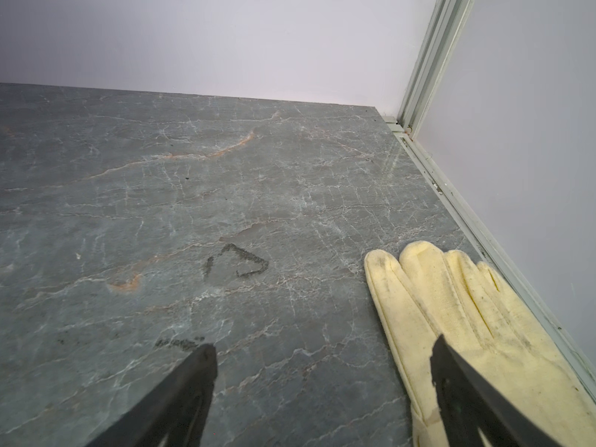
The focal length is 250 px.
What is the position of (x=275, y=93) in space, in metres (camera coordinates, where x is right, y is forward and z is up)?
(-0.036, 0.415, 0.202)

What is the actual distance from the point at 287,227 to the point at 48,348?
170 mm

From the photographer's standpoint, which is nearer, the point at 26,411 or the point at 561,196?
the point at 26,411

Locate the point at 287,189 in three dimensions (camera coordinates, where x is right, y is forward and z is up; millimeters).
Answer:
(-9, 278, 36)

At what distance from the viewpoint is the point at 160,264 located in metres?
0.209

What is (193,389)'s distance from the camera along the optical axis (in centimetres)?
8.6

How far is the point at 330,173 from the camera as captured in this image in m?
0.303

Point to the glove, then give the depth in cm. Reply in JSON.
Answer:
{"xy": [465, 309], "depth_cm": 18.3}

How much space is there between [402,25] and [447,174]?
0.746ft

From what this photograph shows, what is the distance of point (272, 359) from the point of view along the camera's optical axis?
0.555 feet

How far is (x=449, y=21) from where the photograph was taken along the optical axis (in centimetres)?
33.5

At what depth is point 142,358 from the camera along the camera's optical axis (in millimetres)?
167

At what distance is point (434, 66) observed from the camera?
1.251 ft

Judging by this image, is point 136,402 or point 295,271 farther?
point 295,271

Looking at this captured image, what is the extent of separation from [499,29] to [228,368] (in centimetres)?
44.3

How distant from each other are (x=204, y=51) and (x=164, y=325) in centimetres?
35.2

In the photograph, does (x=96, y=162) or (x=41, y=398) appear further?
(x=96, y=162)

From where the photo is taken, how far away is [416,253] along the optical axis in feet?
0.715
